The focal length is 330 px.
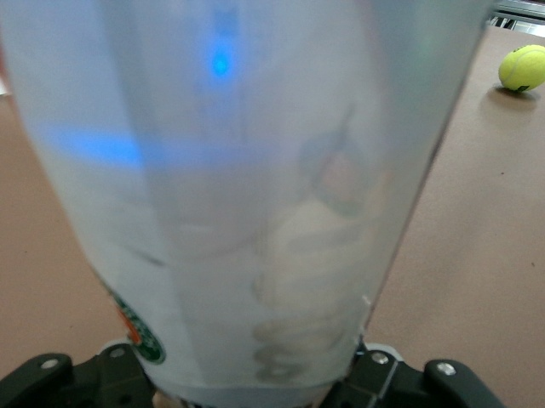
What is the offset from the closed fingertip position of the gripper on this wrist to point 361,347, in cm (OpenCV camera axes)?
(4.2, -1.1, -4.4)

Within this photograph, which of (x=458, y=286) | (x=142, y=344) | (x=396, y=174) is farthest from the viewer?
(x=458, y=286)

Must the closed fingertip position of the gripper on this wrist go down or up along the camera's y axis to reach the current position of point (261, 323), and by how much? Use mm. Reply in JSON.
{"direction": "up", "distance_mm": 37}

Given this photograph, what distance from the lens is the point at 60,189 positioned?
0.083m

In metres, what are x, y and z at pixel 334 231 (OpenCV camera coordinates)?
(0.013, 0.005, 0.071)

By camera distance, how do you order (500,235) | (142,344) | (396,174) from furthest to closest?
(500,235), (396,174), (142,344)

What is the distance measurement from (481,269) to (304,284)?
9.04 inches

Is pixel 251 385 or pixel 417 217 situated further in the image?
pixel 417 217

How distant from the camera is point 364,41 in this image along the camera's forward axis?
0.205ft

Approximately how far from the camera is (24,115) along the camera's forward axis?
0.064m

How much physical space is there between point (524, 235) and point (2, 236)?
407 mm

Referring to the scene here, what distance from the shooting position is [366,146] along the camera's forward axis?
89mm

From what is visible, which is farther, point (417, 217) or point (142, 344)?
point (417, 217)

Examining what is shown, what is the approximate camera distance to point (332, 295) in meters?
0.084

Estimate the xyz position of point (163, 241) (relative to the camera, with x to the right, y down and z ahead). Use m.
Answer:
(-0.022, 0.007, 0.066)

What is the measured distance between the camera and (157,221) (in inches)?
2.50

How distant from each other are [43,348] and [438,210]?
0.304 m

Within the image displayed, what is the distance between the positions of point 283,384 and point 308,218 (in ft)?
0.172

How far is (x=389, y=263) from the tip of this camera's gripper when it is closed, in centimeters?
11.6

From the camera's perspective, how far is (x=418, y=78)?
0.392ft

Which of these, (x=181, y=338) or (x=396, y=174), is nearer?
(x=181, y=338)

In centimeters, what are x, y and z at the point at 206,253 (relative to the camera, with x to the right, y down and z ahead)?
(-1.3, 0.9, 6.5)

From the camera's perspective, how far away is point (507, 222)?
0.947 ft

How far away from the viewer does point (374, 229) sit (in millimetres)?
208

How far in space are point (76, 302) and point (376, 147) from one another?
0.196 metres

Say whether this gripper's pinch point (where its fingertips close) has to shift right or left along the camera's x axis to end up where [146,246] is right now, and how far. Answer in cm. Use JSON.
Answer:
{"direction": "left", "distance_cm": 1.7}

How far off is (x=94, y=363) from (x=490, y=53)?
87.3 cm
